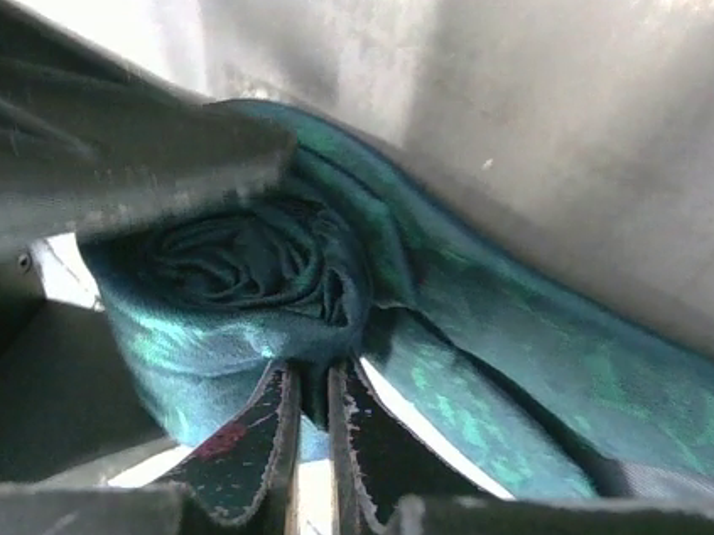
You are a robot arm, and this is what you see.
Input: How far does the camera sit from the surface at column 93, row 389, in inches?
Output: 7 in.
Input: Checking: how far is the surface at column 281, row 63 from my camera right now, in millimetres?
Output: The depth is 141 mm.
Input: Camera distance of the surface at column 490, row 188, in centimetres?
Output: The depth is 12 cm.
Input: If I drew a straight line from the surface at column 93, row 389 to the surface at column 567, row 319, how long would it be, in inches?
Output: It comes to 5 in.
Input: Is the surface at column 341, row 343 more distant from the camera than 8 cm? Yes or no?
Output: yes
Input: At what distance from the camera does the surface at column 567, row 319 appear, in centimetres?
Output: I'd say 11 cm.
